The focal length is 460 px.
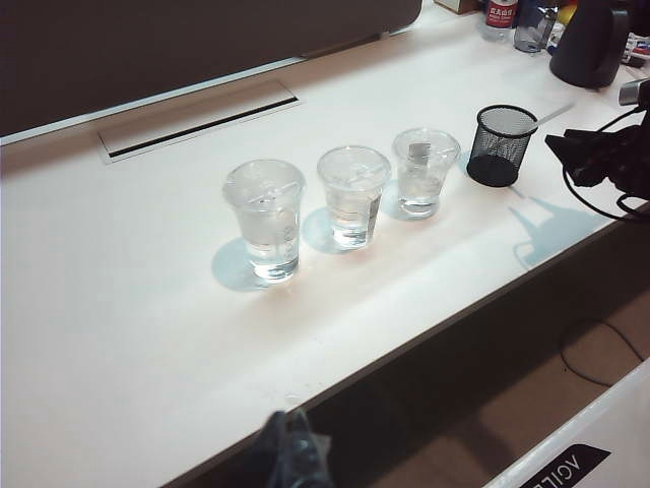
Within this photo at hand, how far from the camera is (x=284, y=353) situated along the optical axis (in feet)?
1.813

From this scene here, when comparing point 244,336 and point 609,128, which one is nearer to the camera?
point 244,336

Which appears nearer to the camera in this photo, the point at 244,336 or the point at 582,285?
the point at 244,336

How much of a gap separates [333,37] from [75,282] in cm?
75.4

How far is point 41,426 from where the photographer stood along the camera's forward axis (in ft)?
1.613

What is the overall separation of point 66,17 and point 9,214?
1.076ft

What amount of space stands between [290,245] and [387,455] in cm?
96.7

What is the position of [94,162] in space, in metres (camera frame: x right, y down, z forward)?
(-0.412, -0.143, 0.801)

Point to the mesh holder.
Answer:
(502, 144)

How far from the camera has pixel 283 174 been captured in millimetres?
548

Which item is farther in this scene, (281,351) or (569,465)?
(281,351)

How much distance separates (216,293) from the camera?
613 millimetres

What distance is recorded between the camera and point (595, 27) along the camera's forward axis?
2.928 feet

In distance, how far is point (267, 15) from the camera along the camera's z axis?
92.8cm

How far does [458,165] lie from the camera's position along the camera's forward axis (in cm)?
80.2

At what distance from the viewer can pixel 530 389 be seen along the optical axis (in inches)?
57.47

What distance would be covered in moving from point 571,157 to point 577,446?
0.337 m

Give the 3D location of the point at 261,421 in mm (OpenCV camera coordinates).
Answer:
(-78, 190, 498)
